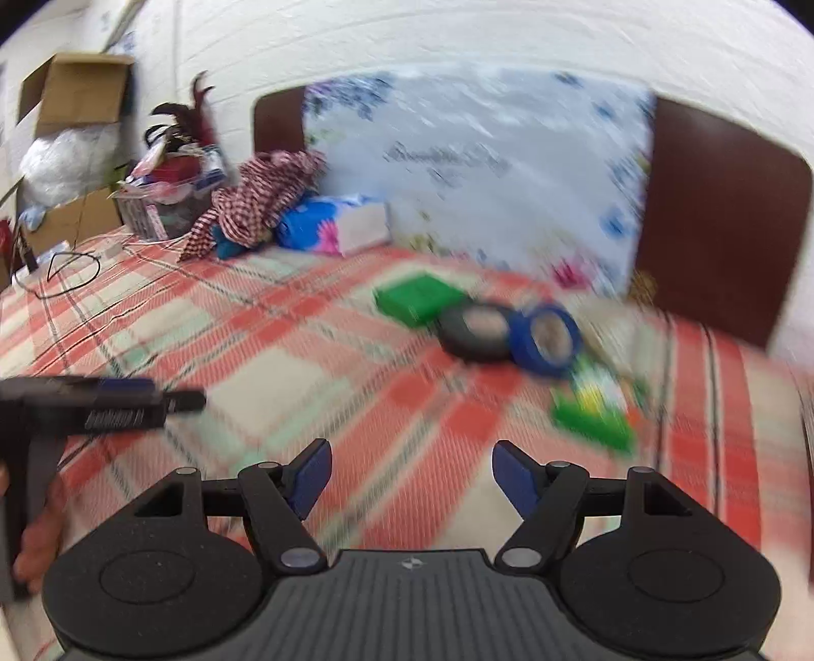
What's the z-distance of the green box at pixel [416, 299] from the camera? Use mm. 329 mm
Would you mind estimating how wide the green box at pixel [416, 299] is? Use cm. 7.0 cm
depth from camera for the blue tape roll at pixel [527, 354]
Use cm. 26.7 cm
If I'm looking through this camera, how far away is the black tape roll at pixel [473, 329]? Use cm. 30.0 cm
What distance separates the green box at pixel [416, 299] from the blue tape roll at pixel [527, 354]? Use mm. 112 mm
